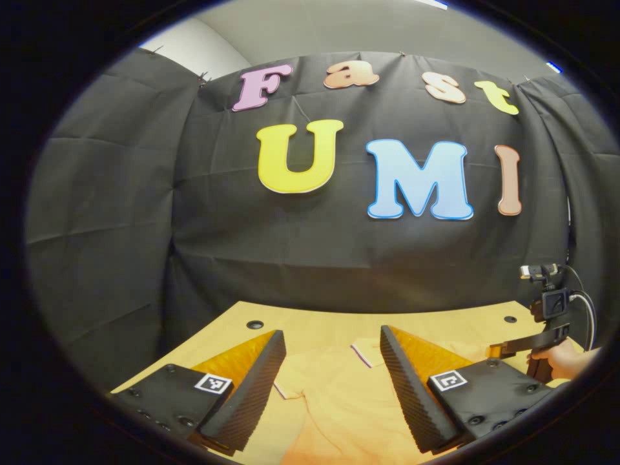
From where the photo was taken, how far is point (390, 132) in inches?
25.38

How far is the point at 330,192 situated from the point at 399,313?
22.21 inches

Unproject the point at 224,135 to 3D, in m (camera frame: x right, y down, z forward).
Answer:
(-0.419, -0.522, 0.825)

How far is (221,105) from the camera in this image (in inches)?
33.19

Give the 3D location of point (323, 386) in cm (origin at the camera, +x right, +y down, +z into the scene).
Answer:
(1.8, 37.1, 32.2)

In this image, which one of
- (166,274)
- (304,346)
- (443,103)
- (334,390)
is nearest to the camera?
(334,390)

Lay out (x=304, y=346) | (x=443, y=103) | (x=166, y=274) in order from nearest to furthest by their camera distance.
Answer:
(x=304, y=346)
(x=443, y=103)
(x=166, y=274)

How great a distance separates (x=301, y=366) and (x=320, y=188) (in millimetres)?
626

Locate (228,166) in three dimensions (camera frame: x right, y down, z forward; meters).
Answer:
(-0.363, -0.324, 0.816)

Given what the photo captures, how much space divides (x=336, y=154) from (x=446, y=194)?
0.428 meters

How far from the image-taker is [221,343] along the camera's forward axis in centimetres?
47.4

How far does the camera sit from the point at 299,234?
0.731 metres

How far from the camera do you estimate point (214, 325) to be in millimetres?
568

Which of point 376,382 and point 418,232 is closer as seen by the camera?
point 376,382

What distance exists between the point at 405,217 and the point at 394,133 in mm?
368

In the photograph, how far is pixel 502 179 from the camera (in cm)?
53.9

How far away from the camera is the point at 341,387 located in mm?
315

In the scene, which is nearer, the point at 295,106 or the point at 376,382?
the point at 376,382

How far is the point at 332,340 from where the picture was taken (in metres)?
0.512

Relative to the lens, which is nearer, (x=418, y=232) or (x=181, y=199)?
(x=418, y=232)

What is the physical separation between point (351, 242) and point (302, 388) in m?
0.526

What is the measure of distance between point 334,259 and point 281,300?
290 mm

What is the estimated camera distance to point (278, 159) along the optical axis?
2.432 ft
